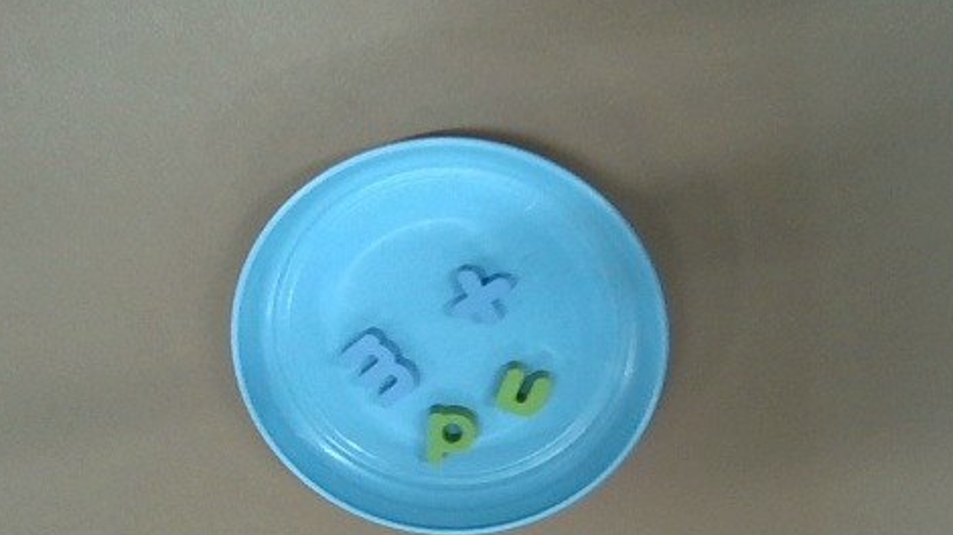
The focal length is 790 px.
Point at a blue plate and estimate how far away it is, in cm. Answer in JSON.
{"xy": [449, 325], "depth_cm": 37.9}
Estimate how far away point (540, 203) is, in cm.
35.4
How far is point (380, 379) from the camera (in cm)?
38.4
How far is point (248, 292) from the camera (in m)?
0.35
